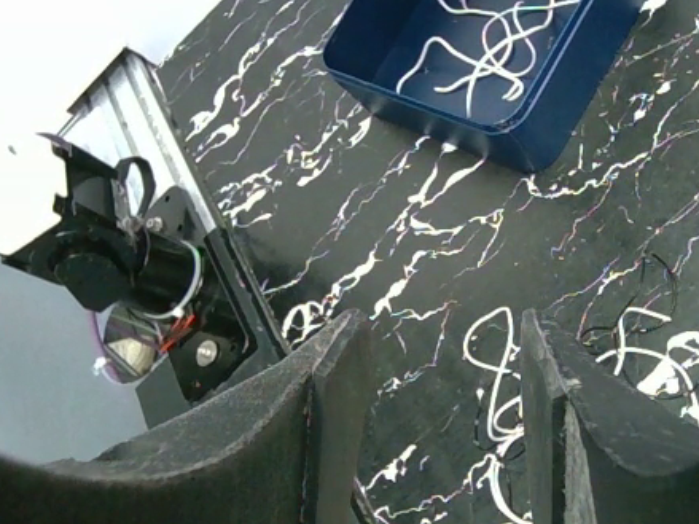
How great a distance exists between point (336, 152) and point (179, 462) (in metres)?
0.49

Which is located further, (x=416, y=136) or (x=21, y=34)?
(x=21, y=34)

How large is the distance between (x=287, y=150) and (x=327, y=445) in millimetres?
491

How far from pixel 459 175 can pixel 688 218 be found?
0.529 feet

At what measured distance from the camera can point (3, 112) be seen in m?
0.78

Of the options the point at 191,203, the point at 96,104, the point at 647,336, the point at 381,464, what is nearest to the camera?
the point at 647,336

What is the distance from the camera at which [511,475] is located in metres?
0.38

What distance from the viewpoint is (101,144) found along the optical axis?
75.9 centimetres

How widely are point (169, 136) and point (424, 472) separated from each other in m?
0.43

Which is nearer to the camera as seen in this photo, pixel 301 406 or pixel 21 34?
pixel 301 406

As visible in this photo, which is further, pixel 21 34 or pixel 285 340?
pixel 21 34

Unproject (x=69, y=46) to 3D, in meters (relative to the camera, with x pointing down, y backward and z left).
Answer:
(-0.220, -0.758, 0.280)

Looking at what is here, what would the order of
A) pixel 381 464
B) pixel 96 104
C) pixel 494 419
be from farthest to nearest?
pixel 96 104
pixel 381 464
pixel 494 419

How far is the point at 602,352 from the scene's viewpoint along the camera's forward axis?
14.54 inches

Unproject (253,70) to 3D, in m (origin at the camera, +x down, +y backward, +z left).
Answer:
(-0.174, -0.650, 0.084)

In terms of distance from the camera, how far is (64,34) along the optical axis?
2.447 ft

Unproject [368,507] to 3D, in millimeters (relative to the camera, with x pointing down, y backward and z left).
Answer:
(149, -428, -13)

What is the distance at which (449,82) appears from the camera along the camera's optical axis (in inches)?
19.71

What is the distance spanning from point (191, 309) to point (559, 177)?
306mm

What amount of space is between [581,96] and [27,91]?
595 mm

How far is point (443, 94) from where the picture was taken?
1.640ft

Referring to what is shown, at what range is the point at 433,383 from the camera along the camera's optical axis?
429 mm

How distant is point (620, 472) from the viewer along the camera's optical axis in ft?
0.17
